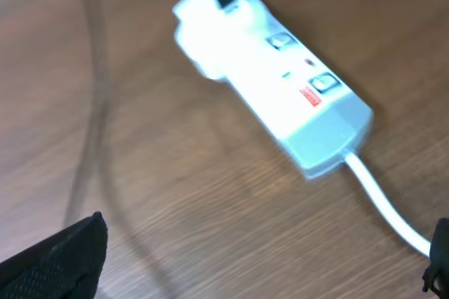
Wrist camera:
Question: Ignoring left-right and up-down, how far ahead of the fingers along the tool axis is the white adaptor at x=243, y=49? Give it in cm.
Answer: 17.8

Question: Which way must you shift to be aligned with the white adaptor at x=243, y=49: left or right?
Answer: left

